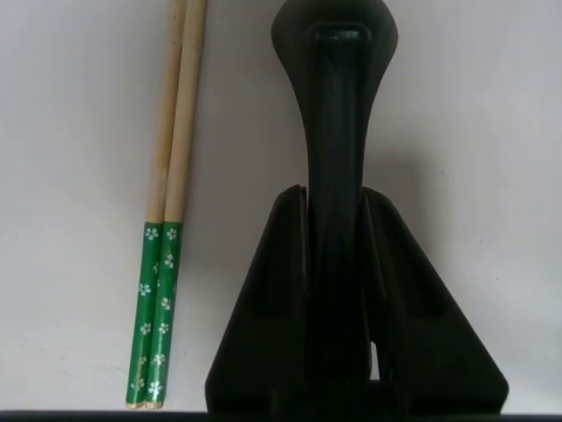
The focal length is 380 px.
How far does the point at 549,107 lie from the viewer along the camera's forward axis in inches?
5.79

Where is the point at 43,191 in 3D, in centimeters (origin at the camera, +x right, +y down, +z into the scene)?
(-9.9, -0.8, 16.6)

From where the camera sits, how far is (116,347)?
0.544 feet

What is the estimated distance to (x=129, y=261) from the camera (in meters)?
0.164

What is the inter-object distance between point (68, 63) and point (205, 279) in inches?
4.19

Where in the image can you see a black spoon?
(333,42)

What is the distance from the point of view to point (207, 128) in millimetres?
160

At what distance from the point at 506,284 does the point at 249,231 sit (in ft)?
0.353

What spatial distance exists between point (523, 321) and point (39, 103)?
22.0cm

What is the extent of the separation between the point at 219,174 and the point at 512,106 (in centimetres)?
12.3

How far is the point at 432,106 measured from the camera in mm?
151

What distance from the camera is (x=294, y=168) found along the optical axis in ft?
0.517

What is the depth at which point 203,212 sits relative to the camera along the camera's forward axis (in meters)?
0.162

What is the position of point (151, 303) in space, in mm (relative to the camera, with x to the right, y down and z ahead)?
(-52, 37, 158)

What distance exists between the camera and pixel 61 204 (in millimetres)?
166
